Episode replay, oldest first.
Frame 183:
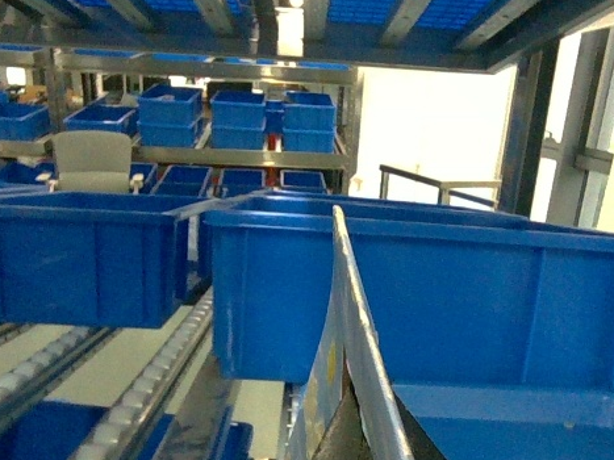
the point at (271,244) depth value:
49.4 cm
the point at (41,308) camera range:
74.5 cm
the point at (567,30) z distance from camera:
81.4 cm
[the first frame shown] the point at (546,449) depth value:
44.3 cm
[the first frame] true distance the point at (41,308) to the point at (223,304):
37.8 cm
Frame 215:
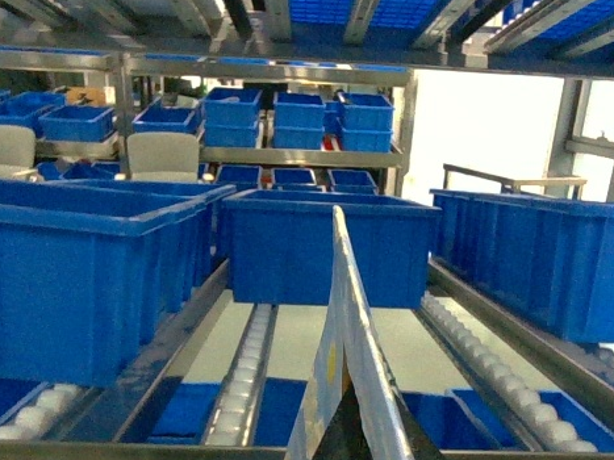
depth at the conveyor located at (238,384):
56.4 cm
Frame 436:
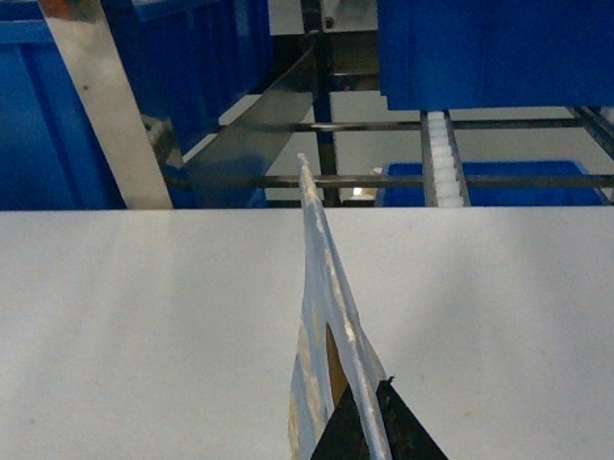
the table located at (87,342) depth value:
30.9 cm
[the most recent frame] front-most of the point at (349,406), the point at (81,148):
the point at (349,406)
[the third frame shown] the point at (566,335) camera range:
26.9 cm
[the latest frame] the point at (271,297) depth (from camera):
31.8 cm
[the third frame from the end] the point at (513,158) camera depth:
99.3 cm
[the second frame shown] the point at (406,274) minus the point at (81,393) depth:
36.5 cm
